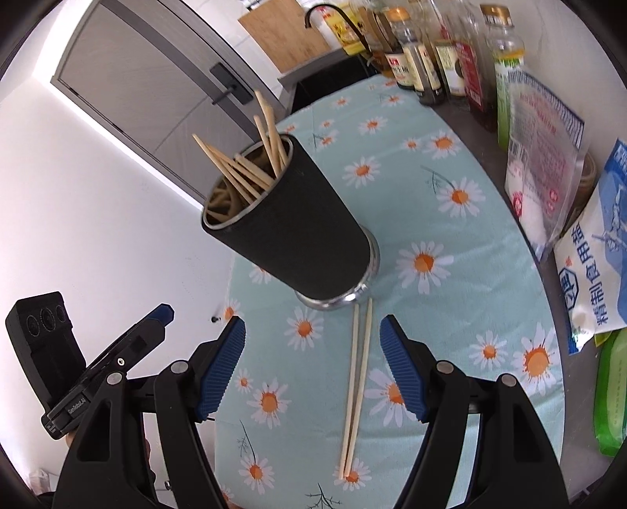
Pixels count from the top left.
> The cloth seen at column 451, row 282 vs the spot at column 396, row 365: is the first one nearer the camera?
no
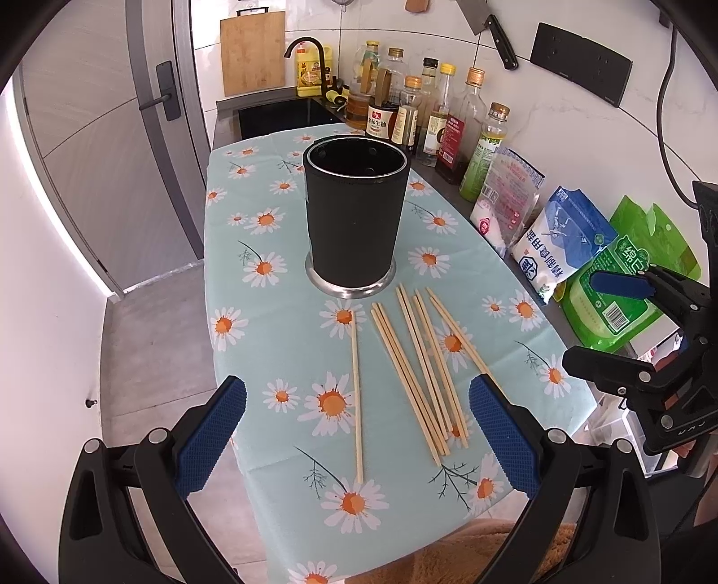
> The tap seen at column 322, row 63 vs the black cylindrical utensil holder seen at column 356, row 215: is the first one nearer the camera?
no
